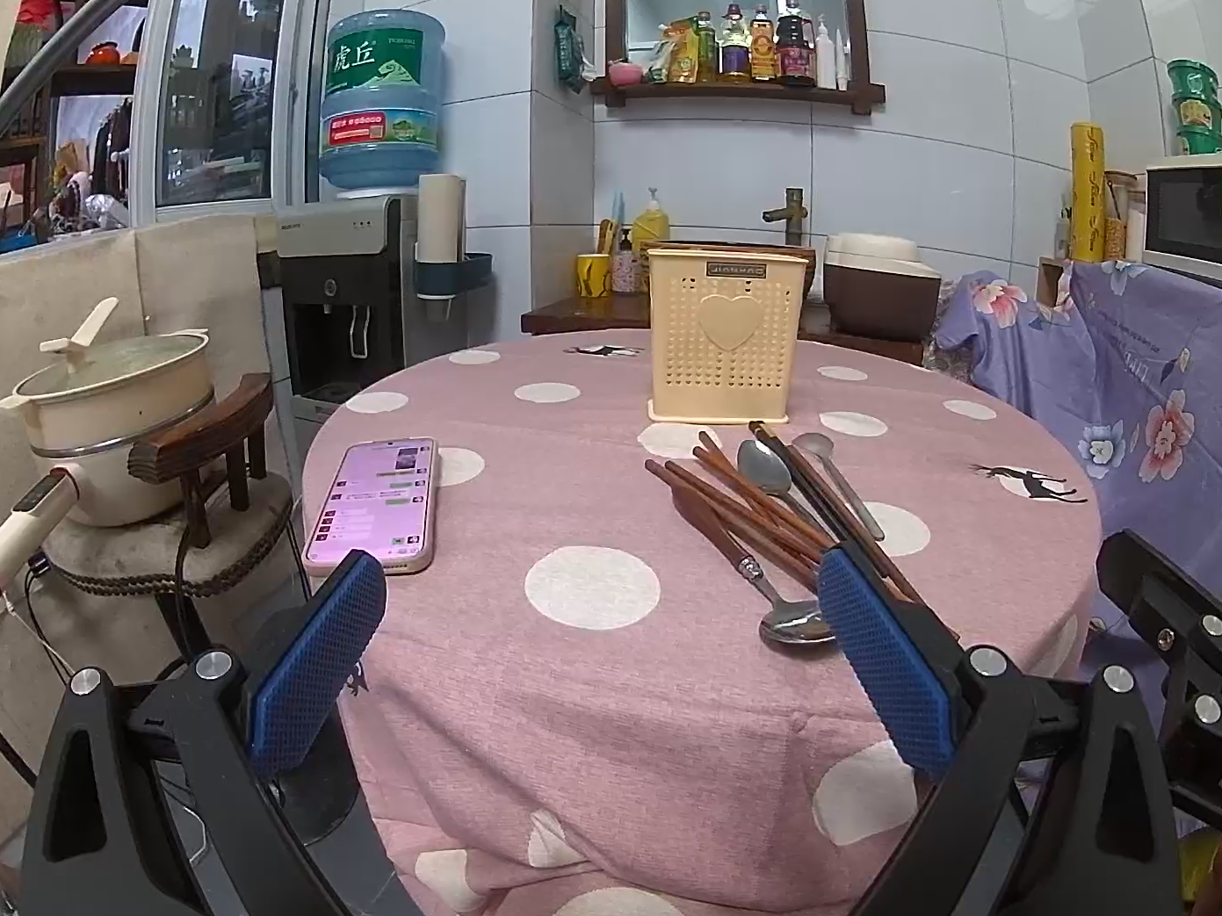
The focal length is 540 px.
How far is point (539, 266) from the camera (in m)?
1.16
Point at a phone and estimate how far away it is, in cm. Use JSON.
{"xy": [378, 507], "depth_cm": 31.4}
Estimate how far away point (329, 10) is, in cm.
94.2
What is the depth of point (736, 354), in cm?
47.1
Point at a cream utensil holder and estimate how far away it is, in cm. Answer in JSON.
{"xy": [724, 313], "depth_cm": 45.8}
